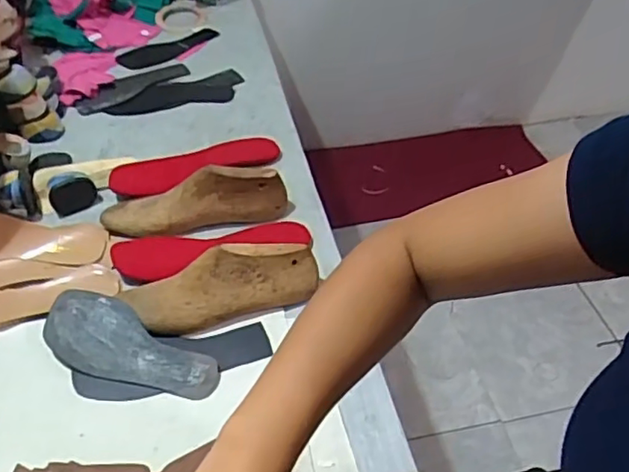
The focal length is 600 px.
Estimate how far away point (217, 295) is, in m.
0.64
